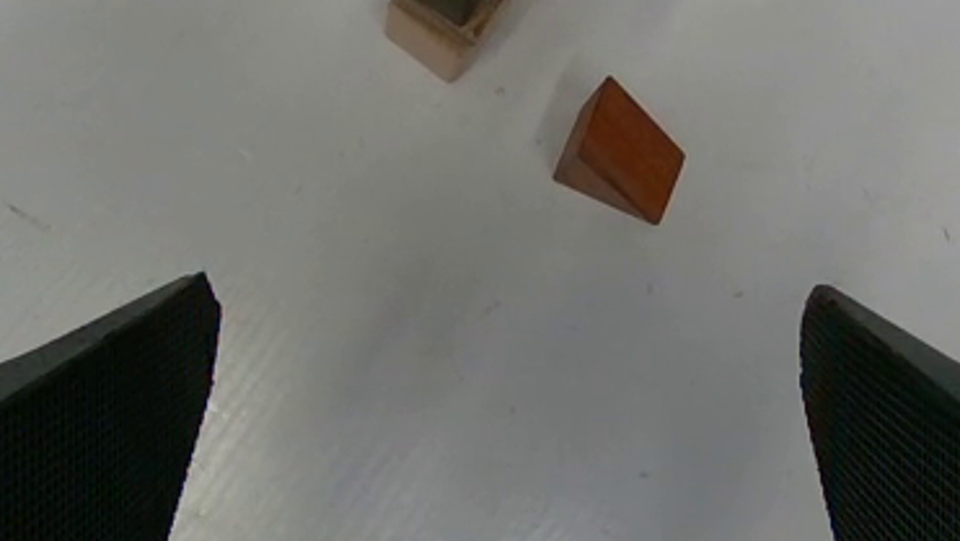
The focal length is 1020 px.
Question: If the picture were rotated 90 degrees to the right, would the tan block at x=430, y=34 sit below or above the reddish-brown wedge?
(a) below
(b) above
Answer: b

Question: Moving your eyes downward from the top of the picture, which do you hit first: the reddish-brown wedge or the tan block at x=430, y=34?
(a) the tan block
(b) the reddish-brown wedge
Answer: a

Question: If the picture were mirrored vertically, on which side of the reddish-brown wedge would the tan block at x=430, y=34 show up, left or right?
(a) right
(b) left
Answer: b

